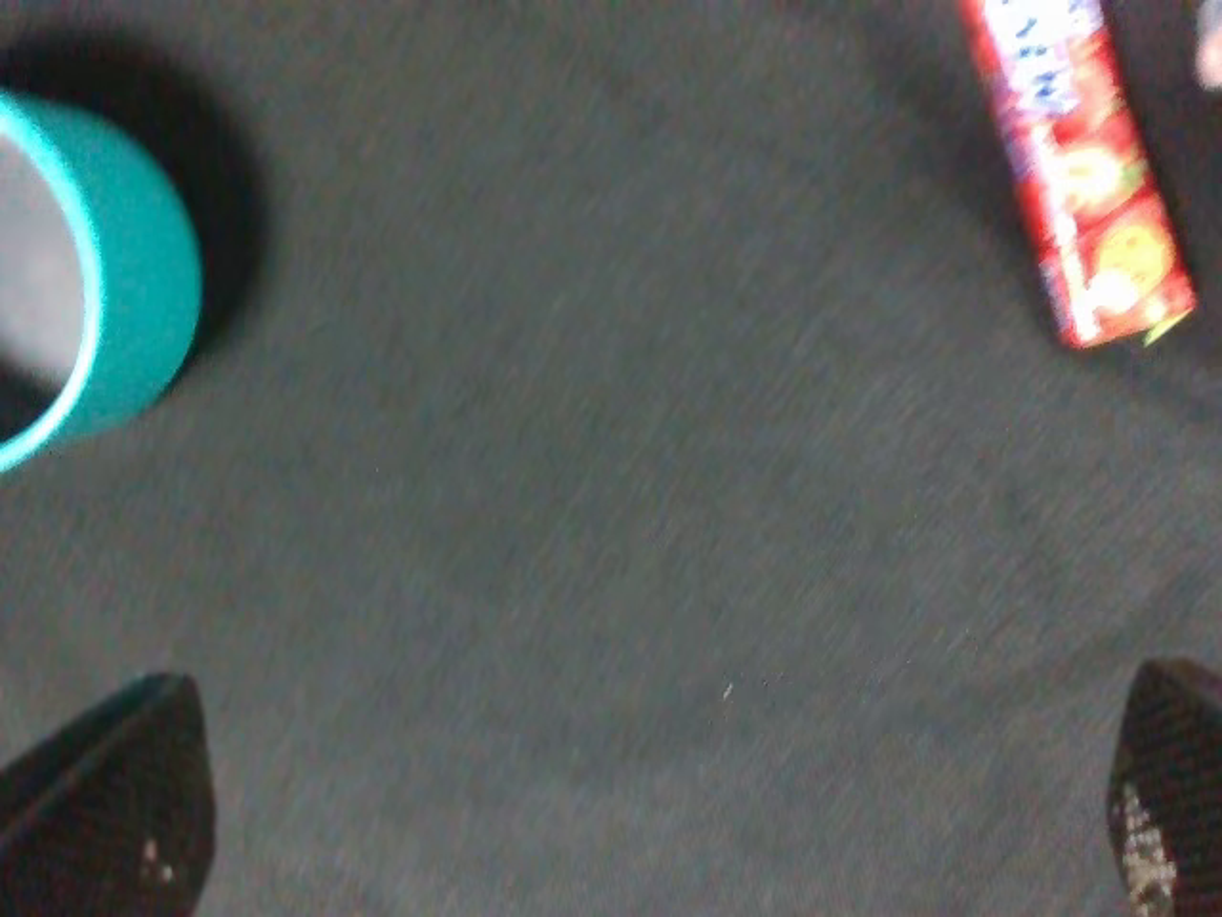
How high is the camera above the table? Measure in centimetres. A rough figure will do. 35 centimeters.
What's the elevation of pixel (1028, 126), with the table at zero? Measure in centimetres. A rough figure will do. 2 centimeters.
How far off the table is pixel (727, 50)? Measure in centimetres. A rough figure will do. 0 centimeters.
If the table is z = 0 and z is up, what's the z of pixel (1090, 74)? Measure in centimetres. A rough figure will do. 2 centimeters.
